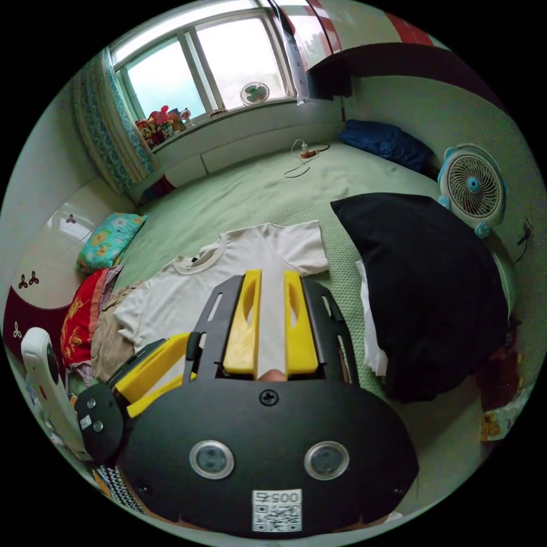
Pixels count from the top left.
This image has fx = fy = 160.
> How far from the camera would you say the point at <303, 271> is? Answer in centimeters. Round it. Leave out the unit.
35
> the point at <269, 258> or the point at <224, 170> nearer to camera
point at <269, 258>
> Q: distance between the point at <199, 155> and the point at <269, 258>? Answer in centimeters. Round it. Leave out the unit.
143
